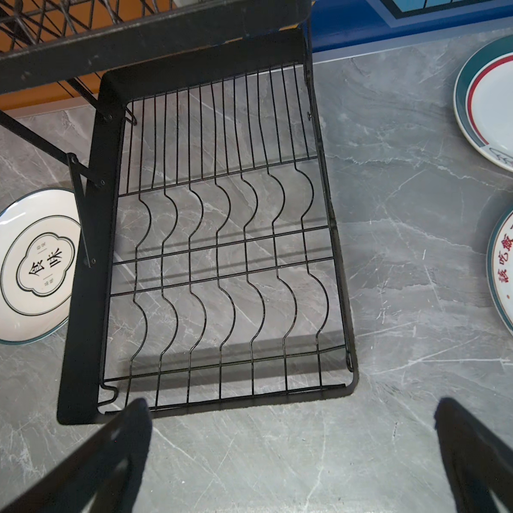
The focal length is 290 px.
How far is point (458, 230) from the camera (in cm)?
34.3
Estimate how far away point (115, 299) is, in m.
0.377
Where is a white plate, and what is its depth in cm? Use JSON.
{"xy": [21, 269], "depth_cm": 40.6}
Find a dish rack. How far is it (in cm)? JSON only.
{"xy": [209, 316], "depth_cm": 35.2}
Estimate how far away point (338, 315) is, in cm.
33.2
